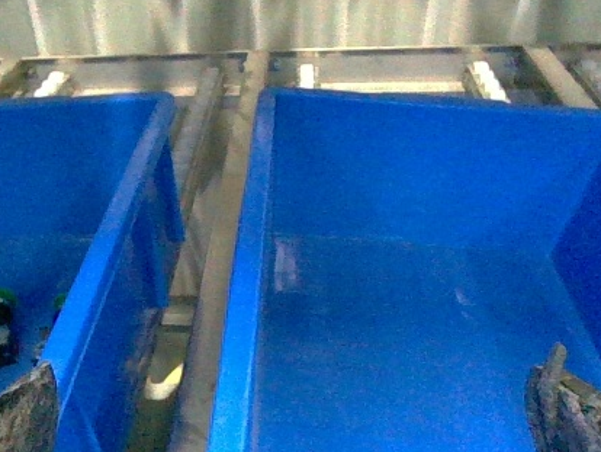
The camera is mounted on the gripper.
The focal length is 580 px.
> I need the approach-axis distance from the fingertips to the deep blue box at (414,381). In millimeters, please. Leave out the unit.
313
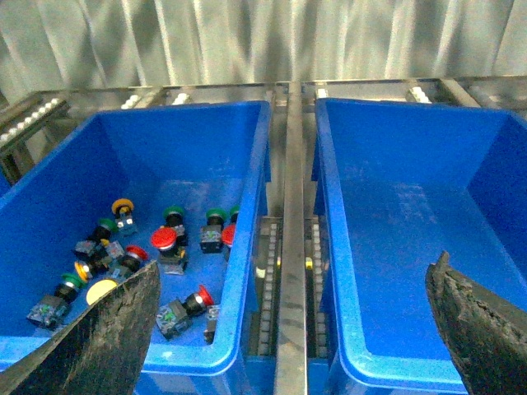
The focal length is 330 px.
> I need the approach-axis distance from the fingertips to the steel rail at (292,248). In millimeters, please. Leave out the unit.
335
